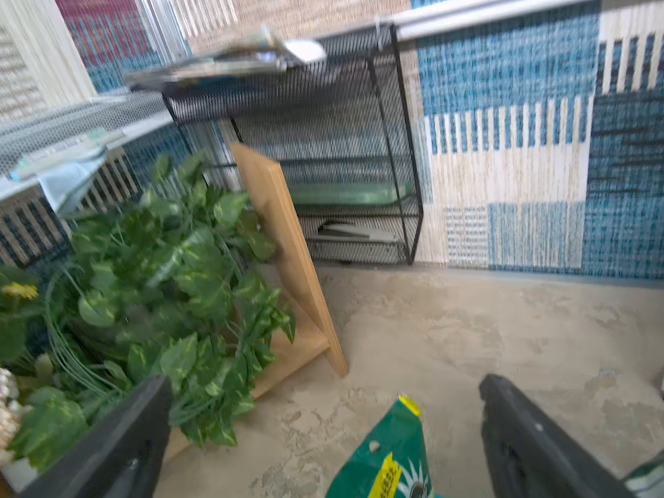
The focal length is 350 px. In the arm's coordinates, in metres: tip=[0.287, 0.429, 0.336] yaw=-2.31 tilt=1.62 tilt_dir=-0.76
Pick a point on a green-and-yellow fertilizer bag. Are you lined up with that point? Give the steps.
Green-and-yellow fertilizer bag: at (381, 483)
Going straight down, the gripper lands: below the image
Offset right in the image: about -0.006 m
Offset up in the image: about 0.064 m
Image right, in the arm's axes = (cos(yaw), sin(yaw)) = (cos(-2.31), sin(-2.31)) = (-0.674, -0.739)
Image up, in the arm's axes = (-sin(yaw), cos(yaw)) = (0.739, -0.674)
Move = offset right * image right + offset up * image up = -0.006 * (-0.674, -0.739) + 0.064 * (0.739, -0.674) = (0.051, -0.039) m
Target = tip + move = (0.287, 0.429) + (0.051, -0.039) = (0.338, 0.390) m
Distance to move = sqrt(0.051^2 + (-0.039)^2) = 0.064 m
Lined up (within 0.02 m)? 0.064 >= 0.02, so no
